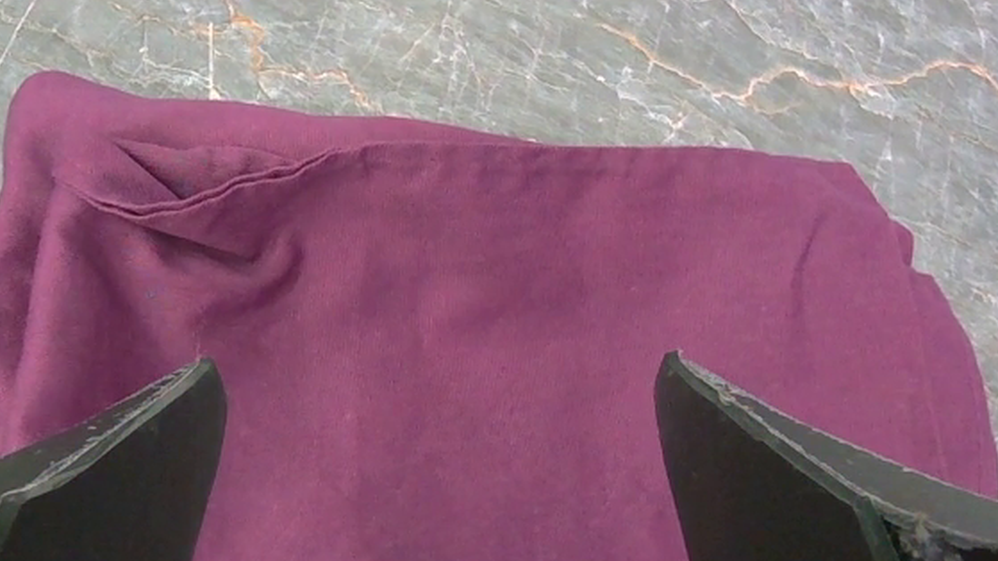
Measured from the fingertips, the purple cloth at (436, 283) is 104 mm away.
